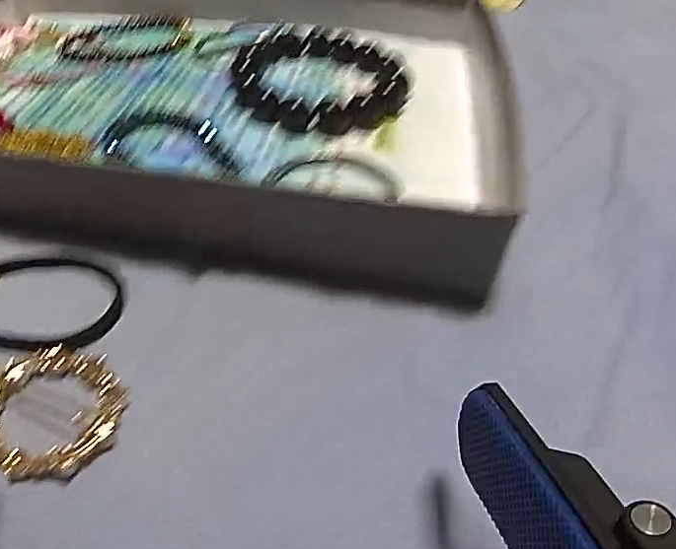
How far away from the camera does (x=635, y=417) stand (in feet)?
0.51

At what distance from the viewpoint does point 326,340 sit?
0.17m

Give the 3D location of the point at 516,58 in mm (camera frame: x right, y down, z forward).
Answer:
(102, -114, 309)

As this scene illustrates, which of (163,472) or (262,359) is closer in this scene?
(163,472)

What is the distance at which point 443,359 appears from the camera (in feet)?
0.55

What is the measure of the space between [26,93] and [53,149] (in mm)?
63

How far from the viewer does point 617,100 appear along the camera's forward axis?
285mm

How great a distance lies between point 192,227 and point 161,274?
18 millimetres

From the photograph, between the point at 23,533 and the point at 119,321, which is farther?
the point at 119,321

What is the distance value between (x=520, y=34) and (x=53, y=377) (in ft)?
1.04

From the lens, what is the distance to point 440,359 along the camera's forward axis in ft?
0.55

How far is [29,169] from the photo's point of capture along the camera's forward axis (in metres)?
0.17

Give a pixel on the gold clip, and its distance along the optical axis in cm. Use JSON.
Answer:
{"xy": [50, 416], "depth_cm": 13.9}

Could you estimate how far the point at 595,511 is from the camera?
7.8 cm

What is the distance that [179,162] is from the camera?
0.747ft

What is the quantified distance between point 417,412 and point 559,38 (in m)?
0.28

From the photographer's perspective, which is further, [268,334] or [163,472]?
[268,334]

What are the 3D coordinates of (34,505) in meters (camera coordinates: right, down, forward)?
(-0.068, 0.056, 0.122)
